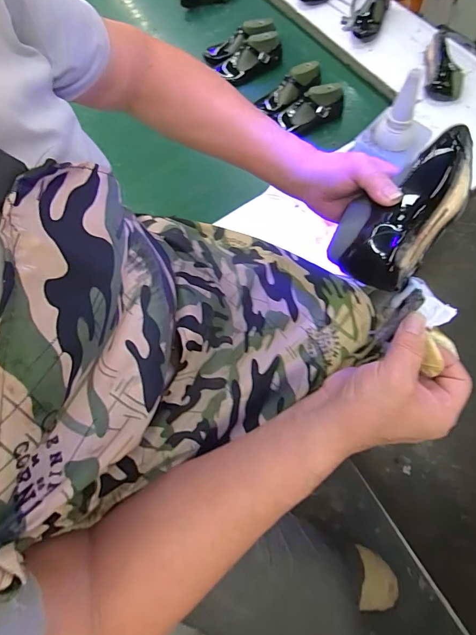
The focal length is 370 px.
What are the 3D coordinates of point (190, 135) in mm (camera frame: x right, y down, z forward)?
(-53, -206, 385)

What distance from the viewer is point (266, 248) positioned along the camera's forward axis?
590 millimetres

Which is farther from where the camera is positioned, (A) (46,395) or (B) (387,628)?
(B) (387,628)

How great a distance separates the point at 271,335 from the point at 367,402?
0.267m

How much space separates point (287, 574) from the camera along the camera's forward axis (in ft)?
1.664

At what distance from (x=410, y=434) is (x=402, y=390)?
0.110ft

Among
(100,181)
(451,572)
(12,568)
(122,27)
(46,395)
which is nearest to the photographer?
(12,568)

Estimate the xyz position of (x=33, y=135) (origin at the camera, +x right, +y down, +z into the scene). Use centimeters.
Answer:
(-11.4, -10.4, 20.2)

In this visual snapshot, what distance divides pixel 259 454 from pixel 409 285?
0.189 metres

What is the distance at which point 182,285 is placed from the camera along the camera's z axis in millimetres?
454

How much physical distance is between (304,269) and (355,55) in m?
0.708

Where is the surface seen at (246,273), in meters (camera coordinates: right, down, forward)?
(0.017, -0.073, 0.546)

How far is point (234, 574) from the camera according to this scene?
502mm

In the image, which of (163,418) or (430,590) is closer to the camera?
(163,418)

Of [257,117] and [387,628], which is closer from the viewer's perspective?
[257,117]

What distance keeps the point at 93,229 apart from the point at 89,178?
0.035 metres

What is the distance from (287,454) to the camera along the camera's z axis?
31.9cm

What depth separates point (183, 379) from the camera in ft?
1.460

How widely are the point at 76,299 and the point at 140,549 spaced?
200 millimetres

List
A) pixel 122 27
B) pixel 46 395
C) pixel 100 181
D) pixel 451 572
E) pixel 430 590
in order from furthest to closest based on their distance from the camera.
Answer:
pixel 451 572 > pixel 430 590 > pixel 122 27 > pixel 100 181 > pixel 46 395

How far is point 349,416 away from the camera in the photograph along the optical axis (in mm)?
290

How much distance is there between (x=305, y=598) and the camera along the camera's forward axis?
1.642 feet

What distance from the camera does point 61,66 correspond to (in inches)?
9.78
